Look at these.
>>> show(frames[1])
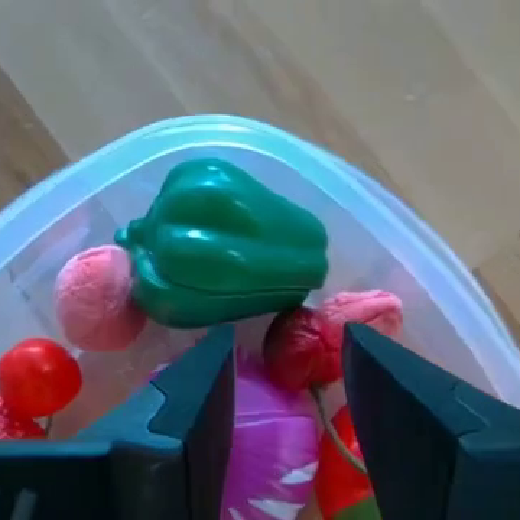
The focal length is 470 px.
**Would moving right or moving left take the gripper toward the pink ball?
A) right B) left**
B) left

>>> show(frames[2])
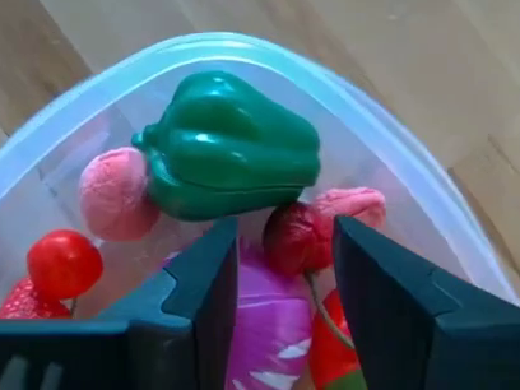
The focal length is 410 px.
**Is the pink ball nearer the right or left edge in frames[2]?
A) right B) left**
B) left

